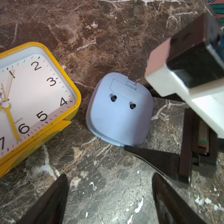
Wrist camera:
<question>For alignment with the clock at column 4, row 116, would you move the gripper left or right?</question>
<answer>left</answer>
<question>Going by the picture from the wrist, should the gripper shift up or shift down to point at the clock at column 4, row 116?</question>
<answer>up</answer>
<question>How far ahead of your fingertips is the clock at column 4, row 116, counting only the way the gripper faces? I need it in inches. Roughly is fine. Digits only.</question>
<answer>2</answer>
